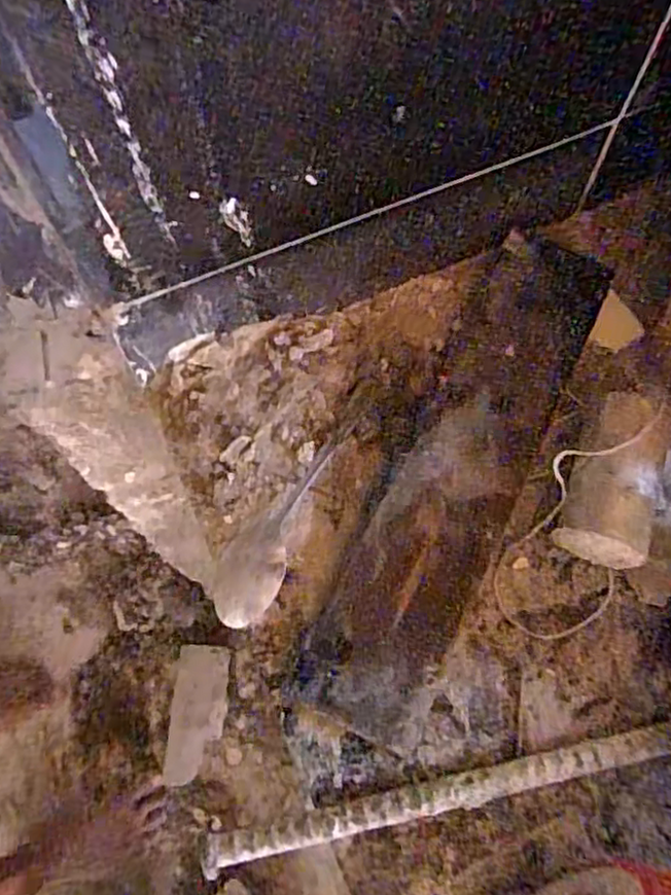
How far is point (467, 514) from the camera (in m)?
0.367
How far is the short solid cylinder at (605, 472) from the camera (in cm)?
35.3
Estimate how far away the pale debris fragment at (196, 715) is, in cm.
102.3
